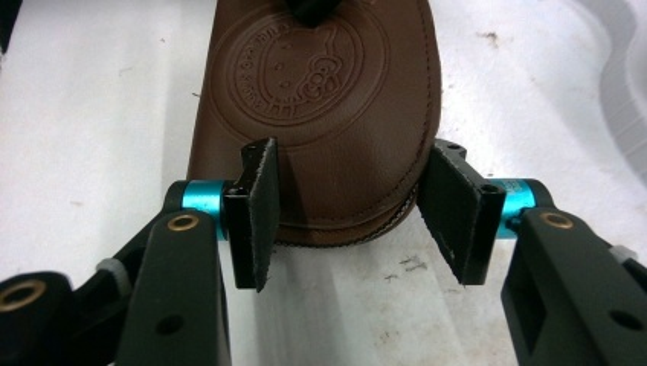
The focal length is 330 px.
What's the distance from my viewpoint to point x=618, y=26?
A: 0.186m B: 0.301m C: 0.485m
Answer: A: 0.186m
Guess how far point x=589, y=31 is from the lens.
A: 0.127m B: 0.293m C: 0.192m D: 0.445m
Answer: C: 0.192m
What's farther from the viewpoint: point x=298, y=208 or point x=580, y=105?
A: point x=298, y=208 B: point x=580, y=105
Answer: B: point x=580, y=105
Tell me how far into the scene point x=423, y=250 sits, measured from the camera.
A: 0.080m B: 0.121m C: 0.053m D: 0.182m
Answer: B: 0.121m
